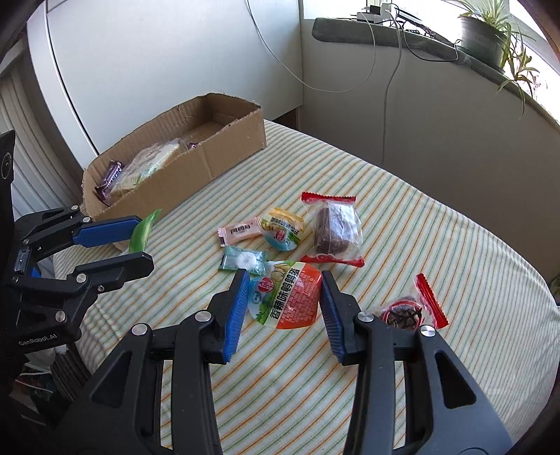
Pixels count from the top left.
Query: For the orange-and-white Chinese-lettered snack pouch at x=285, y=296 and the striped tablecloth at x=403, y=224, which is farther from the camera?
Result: the striped tablecloth
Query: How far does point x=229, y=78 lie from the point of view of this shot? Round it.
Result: 42 centimeters
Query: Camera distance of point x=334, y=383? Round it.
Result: 12 centimeters
